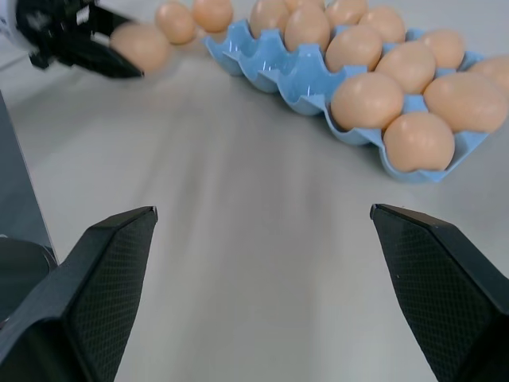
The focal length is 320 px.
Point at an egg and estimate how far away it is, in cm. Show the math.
Pixel: (465, 99)
Opposite edges: (439, 77), (496, 128)
Span in pixels = √((496 - 439)² + (128 - 77)²) = 76 px
Actual span ≈ 4.9 cm
Depth = focal length × actual span / span in pixels = 320 × 4.9 / 76 = 20.6 cm
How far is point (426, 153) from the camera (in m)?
0.18
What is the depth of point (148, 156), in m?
0.24
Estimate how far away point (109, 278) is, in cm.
6.7
